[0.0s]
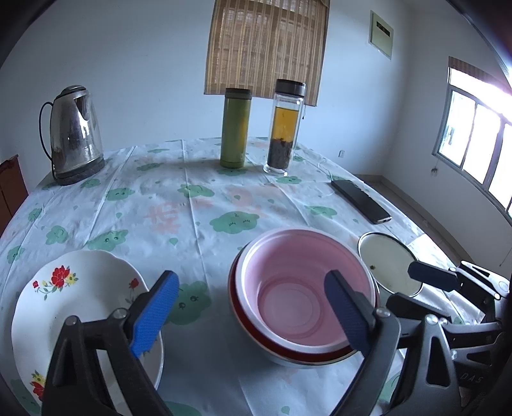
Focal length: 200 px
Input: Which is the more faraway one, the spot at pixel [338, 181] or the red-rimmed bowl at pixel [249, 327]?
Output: The spot at pixel [338, 181] is more distant.
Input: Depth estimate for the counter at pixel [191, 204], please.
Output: Approximately 303 millimetres.
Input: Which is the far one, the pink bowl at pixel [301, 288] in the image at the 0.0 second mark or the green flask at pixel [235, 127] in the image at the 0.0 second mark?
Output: I'd go with the green flask.
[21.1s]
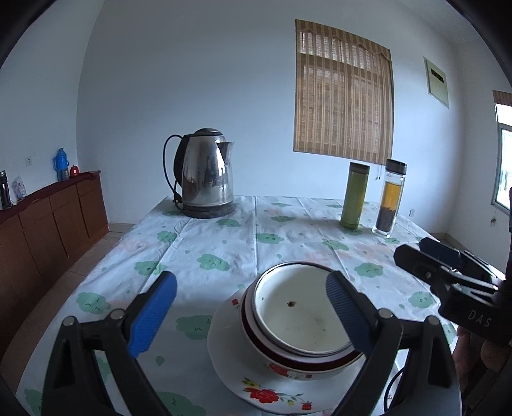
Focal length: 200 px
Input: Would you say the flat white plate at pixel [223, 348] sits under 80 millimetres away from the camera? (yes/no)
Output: no
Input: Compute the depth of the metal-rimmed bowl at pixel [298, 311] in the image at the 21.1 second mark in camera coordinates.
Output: Close to 179 millimetres.
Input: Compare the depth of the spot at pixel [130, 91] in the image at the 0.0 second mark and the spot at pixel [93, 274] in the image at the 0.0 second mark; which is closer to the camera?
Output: The spot at pixel [93, 274] in the image at the 0.0 second mark is closest.
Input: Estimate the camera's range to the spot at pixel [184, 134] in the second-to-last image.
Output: The spot at pixel [184, 134] in the second-to-last image sits about 1541 millimetres away.
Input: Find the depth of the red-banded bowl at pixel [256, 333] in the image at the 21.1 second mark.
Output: Estimated at 128 millimetres.
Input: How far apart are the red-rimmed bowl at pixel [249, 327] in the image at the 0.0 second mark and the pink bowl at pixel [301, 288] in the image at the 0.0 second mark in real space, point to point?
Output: Somewhere around 96 millimetres.
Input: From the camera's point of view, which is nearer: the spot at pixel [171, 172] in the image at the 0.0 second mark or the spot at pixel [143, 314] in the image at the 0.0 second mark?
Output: Pretty sure it's the spot at pixel [143, 314] in the image at the 0.0 second mark.
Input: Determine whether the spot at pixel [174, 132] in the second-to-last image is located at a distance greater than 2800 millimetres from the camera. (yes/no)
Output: no
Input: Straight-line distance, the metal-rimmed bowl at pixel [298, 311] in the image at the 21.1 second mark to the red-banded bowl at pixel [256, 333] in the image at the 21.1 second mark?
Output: approx 68 millimetres
